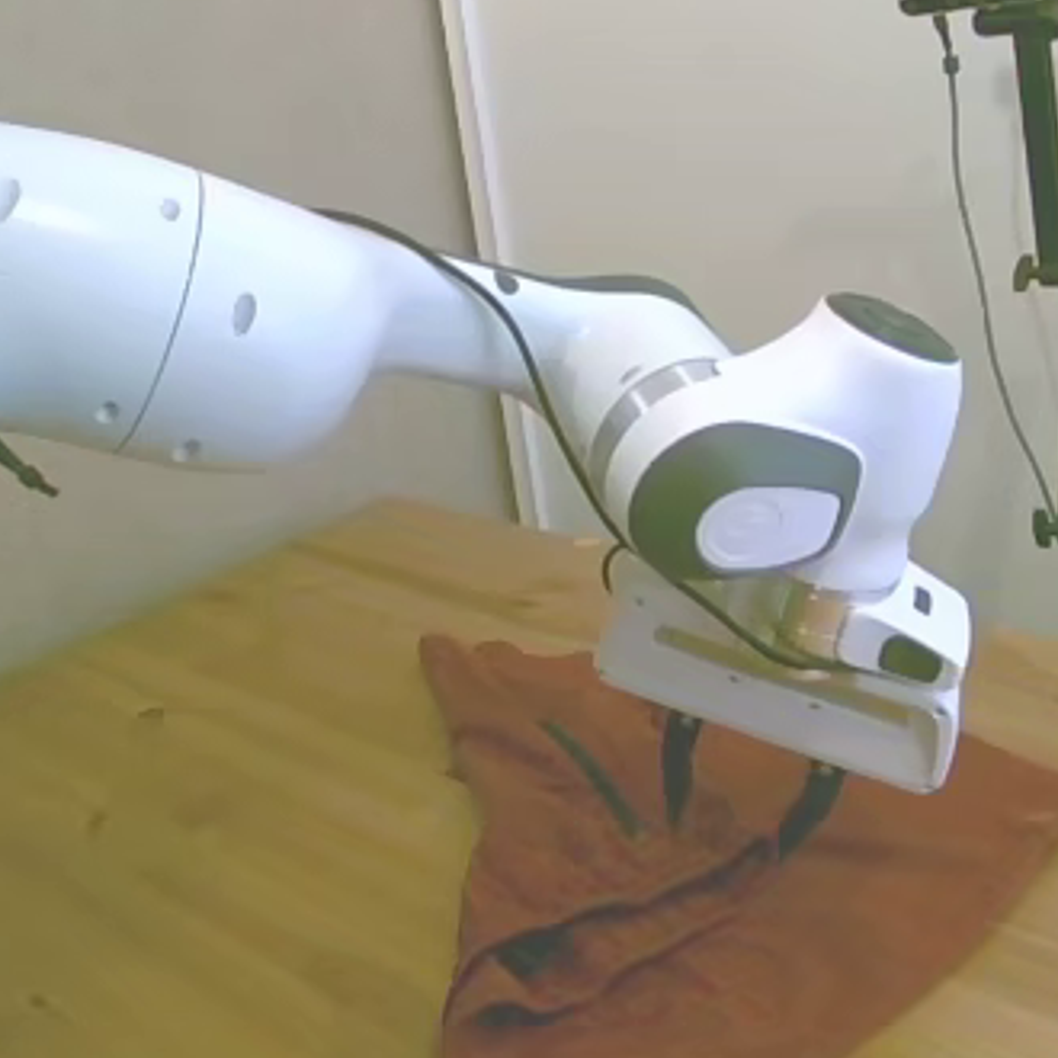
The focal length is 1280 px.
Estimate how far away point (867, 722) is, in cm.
66.9
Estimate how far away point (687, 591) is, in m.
0.679
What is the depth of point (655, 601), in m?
0.682
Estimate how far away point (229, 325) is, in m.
0.434
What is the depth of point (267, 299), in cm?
44.2
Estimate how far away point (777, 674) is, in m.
0.679
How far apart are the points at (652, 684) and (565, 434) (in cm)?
16.7
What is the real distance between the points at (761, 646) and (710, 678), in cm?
4.4
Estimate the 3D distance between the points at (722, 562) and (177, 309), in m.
0.261
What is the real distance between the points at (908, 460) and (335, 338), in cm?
27.8
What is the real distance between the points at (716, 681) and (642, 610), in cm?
5.6
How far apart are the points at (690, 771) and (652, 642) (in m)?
0.090
